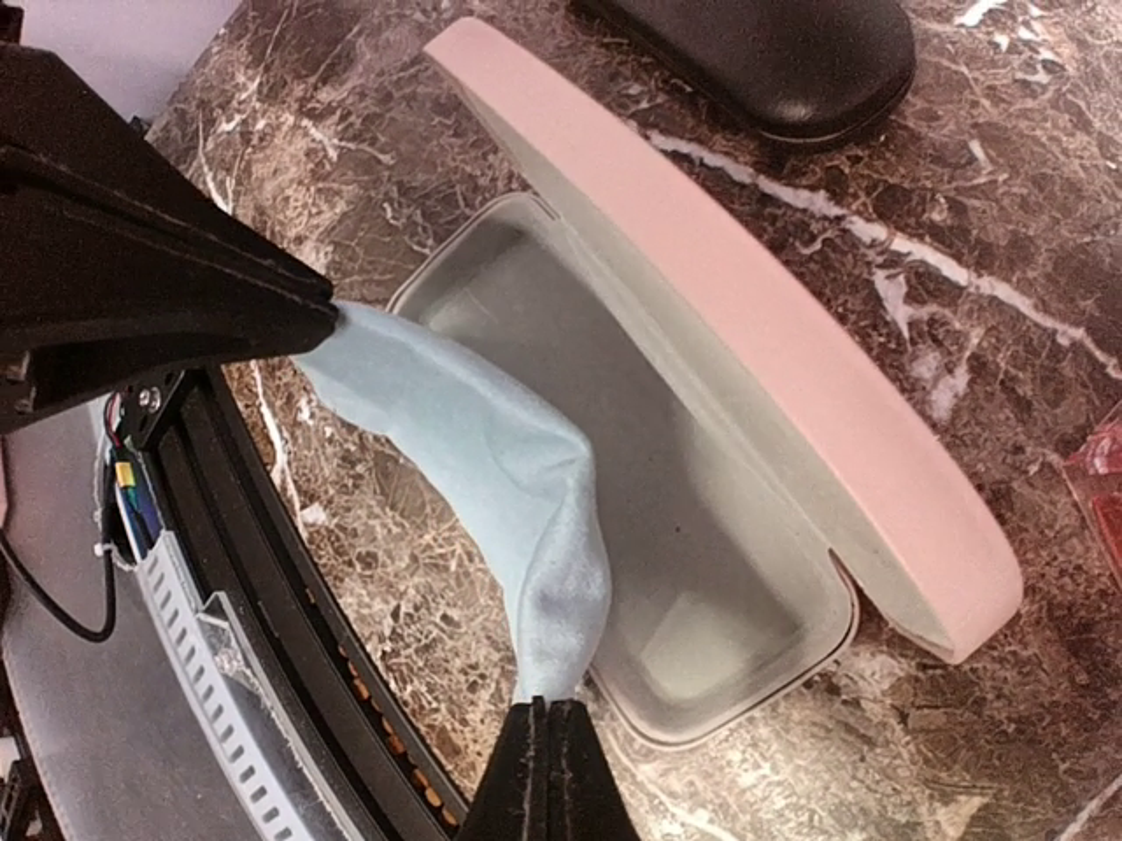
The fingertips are 7.1 cm off the table.
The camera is 16.1 cm above the table.
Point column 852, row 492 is 8.4 cm above the table.
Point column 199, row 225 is 11.4 cm above the table.
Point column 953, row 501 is 8.2 cm above the table.
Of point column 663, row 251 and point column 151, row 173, point column 663, row 251 is lower.
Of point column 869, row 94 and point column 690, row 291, point column 690, row 291 is higher.
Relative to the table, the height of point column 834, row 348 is 8.2 cm.
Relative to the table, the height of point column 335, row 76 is 0.0 cm.
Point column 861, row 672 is 0.0 cm above the table.
